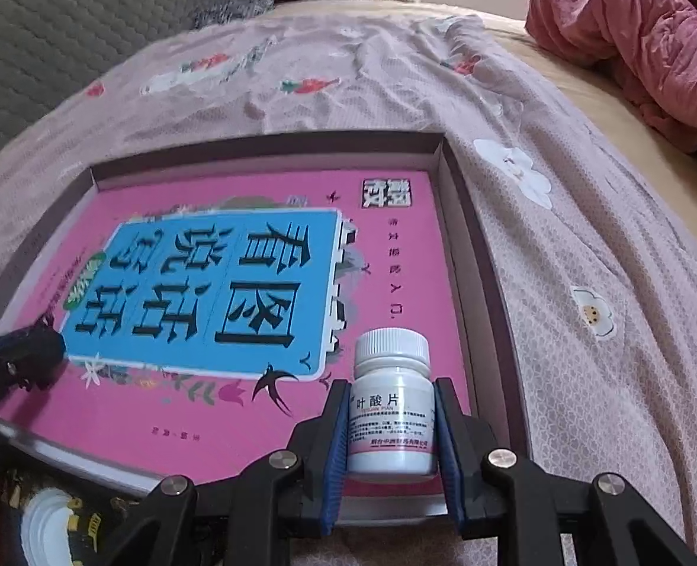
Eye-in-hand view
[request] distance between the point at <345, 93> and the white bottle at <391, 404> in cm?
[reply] Estimated: 37.1 cm.
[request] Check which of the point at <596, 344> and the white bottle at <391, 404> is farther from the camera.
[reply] The point at <596, 344> is deeper.
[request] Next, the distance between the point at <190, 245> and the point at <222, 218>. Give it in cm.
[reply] It comes to 2.9 cm.
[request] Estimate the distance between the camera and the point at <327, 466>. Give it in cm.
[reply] It's 7.4 cm away.
